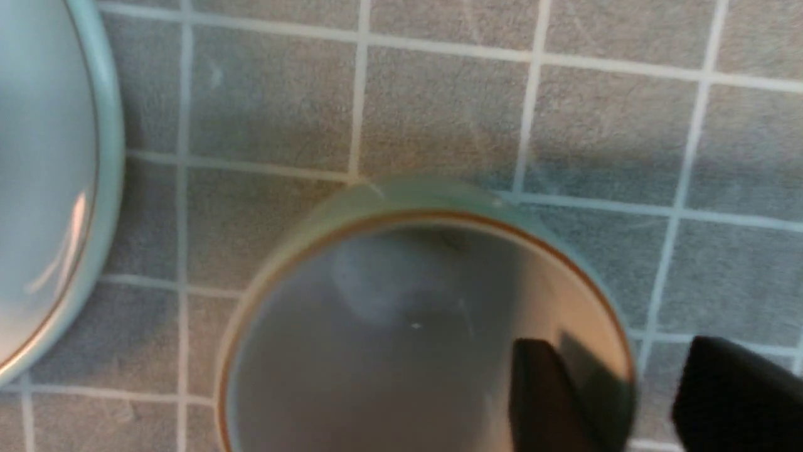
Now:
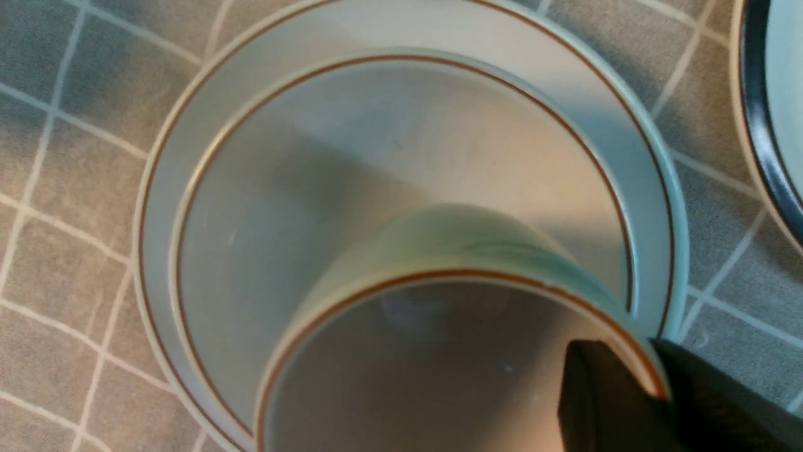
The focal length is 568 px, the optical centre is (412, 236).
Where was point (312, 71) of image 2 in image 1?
out of view
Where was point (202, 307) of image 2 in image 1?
out of view
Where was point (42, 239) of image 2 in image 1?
out of view
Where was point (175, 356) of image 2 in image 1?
out of view
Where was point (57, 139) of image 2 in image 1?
out of view
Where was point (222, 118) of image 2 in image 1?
out of view
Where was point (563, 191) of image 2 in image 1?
out of view
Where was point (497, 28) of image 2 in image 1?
out of view
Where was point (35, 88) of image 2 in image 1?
out of view
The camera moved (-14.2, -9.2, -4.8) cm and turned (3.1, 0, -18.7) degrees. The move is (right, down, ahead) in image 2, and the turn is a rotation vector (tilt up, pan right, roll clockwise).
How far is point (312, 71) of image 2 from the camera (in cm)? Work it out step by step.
Match in image 1: out of view, so can't triangulate
Depth by eye ≈ 18.1 cm
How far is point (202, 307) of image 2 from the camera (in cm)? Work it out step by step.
Match in image 1: out of view, so can't triangulate
Depth by eye ≈ 19.9 cm
